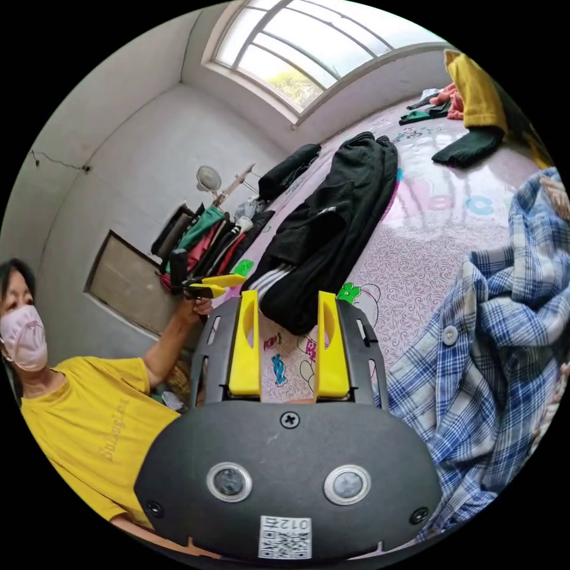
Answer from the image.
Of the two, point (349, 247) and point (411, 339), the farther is point (349, 247).
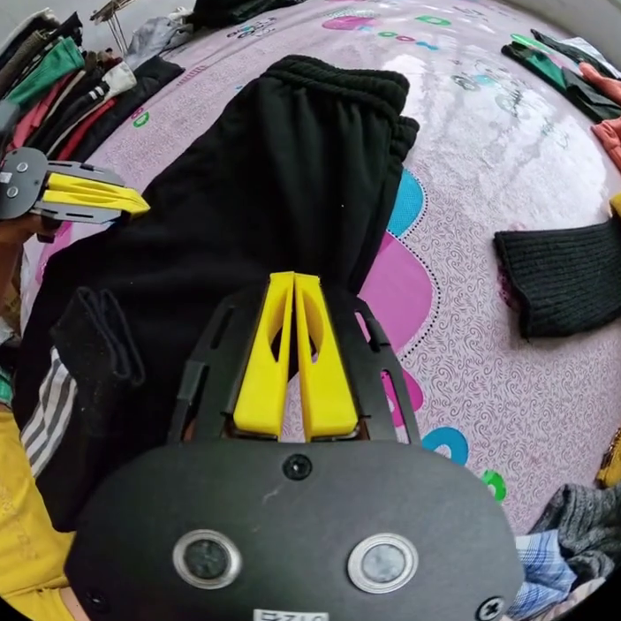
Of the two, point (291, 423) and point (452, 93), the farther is point (452, 93).
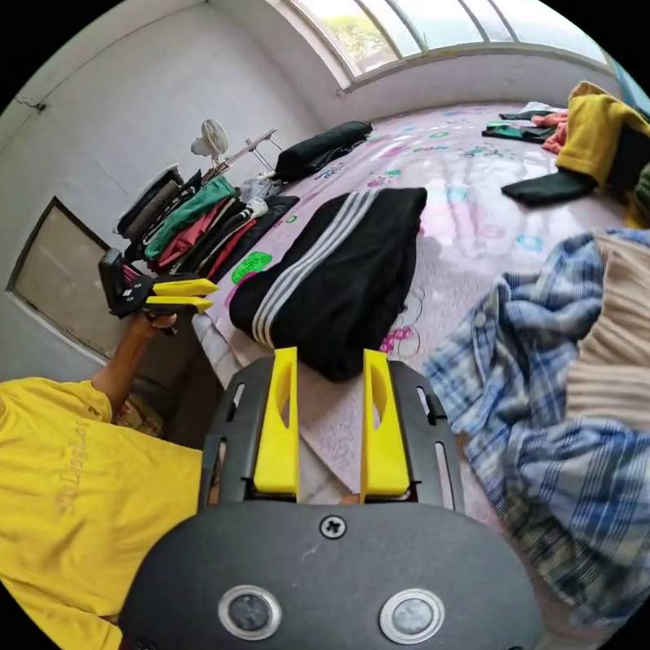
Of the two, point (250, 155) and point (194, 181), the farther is point (250, 155).
